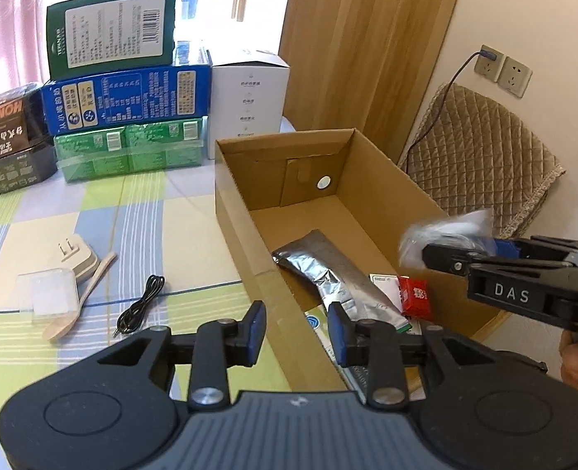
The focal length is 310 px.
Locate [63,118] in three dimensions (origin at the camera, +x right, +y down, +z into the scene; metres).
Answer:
(-0.355, -0.180, 0.363)

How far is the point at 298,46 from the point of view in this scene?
59.9 centimetres

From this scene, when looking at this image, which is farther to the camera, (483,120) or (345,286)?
(483,120)

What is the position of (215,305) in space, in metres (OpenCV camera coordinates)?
(-0.086, 0.082, 0.346)

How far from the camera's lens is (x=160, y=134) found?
17.44 inches

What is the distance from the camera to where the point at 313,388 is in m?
0.22

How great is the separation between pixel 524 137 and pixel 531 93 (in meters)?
0.13

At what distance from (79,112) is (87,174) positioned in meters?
0.12

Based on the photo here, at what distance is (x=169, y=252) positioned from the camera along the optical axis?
38.7 cm

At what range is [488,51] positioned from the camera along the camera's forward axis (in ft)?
1.84

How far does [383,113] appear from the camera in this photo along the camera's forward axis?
32.64 inches

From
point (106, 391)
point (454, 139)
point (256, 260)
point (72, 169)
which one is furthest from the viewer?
point (454, 139)

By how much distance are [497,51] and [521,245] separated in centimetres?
69.4

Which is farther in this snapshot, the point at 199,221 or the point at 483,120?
the point at 483,120

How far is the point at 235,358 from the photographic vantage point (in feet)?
0.33

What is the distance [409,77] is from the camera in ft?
2.48

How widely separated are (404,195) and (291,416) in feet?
1.18

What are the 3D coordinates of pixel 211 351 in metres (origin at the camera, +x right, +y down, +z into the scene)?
(-0.022, 0.033, 0.081)

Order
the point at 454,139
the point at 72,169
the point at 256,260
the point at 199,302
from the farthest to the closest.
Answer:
the point at 454,139, the point at 72,169, the point at 199,302, the point at 256,260

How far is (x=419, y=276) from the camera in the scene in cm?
37.4

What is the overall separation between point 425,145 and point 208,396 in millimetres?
878

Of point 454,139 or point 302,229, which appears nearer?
point 302,229

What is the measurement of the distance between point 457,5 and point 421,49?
0.20 m
